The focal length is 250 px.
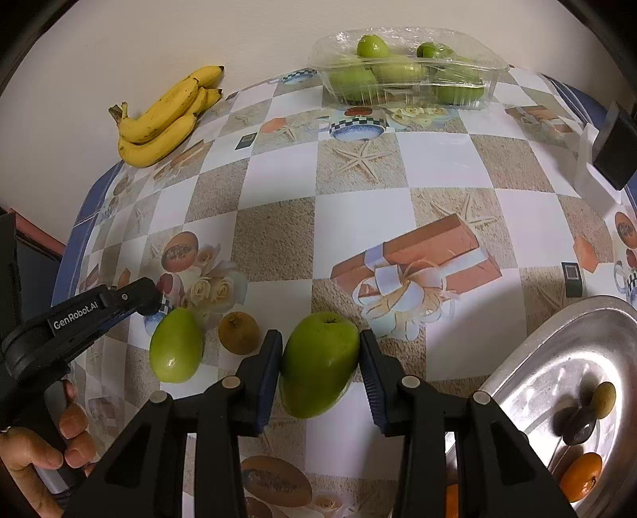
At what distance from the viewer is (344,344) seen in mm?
103

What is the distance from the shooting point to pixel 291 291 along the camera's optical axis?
151 millimetres

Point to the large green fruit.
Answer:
(319, 365)

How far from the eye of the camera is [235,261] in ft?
0.563

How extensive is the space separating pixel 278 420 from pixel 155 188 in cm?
30.2

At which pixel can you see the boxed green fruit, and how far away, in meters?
(406, 74), 0.145 meters

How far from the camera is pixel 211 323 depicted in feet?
0.529

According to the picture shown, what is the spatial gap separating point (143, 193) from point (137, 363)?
0.748ft

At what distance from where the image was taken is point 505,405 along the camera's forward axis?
0.289ft

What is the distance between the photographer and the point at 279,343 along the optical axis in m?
0.109

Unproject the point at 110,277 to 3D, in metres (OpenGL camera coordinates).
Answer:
(-0.265, -0.005, -0.230)

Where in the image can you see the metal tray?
(530, 359)

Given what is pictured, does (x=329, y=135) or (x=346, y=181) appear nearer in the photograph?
(x=346, y=181)

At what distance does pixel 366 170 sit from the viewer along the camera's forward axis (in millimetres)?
163

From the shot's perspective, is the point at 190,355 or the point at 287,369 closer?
the point at 287,369

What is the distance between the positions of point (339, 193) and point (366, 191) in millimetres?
19

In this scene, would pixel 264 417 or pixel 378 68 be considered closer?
pixel 264 417

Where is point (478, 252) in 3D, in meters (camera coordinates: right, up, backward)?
(0.097, 0.013, -0.124)

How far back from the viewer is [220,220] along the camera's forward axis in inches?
7.46

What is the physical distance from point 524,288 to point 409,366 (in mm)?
86

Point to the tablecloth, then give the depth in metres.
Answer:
(358,223), 0.152 metres
